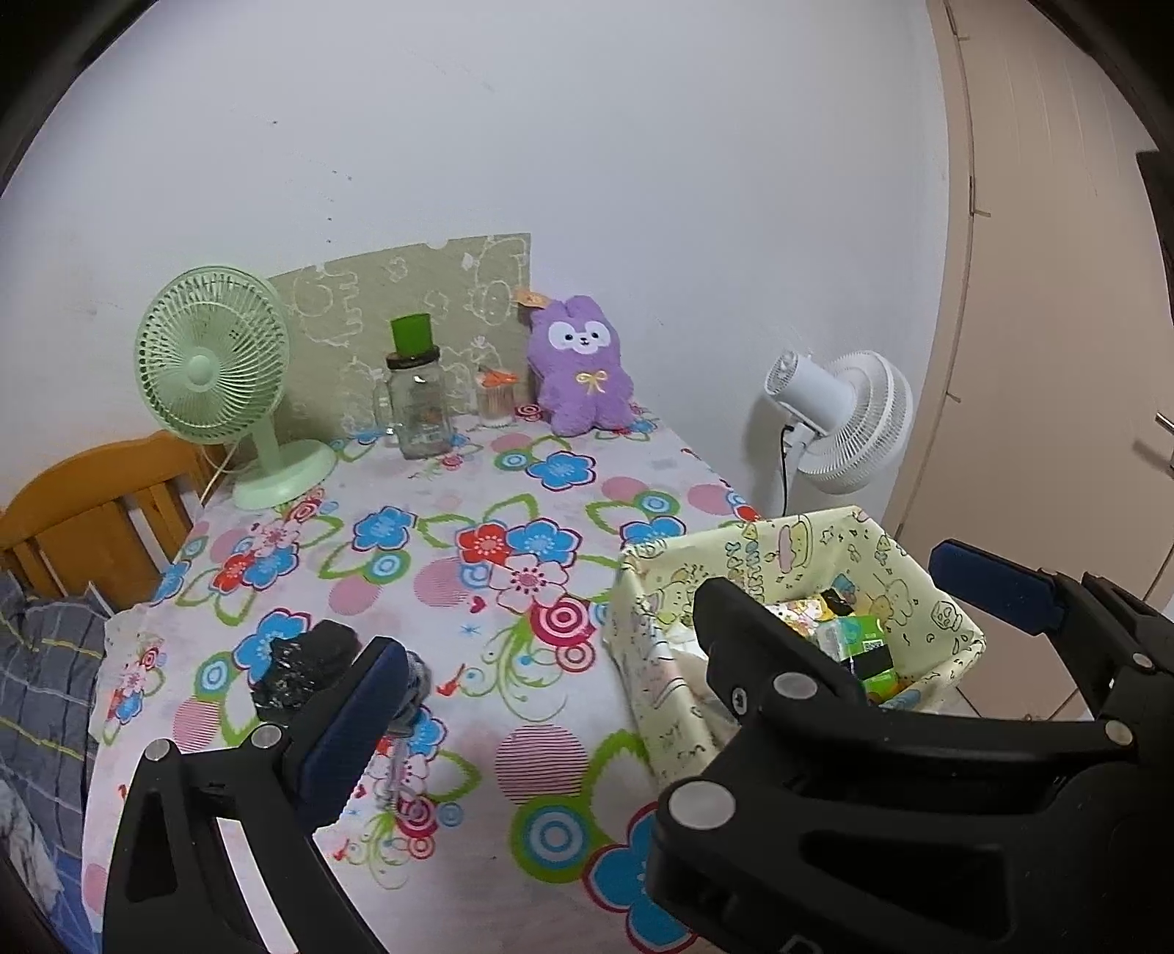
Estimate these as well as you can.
[request] If the white fan were moved halfway toward the purple plush, would it then be right of the purple plush in the camera's view?
[reply] yes
[request] Is the white fan's pixel column index in the image lower than the purple plush's?
[reply] no
[request] Starting from the middle of the photo, should the arm slide left or right to touch the black crumpled cloth at (309, 668)?
[reply] left
[request] With the gripper at the image centre, which of its sides is more likely to bump the black crumpled cloth at (309, 668), left or right?
[reply] left
